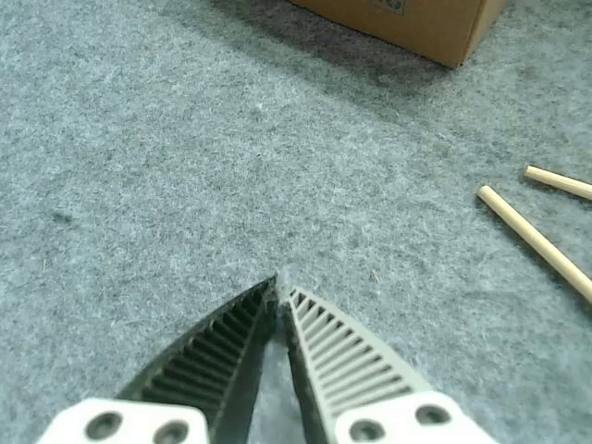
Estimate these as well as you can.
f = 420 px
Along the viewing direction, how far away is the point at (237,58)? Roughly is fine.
The depth is 0.22 m.
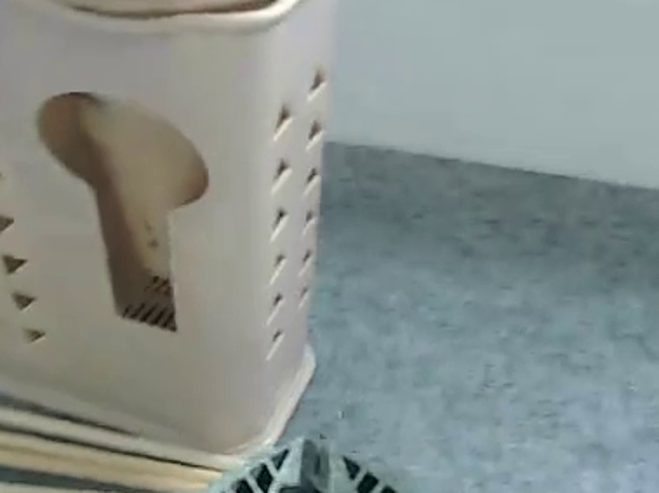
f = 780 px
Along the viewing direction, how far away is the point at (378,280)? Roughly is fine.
The depth is 0.37 m.
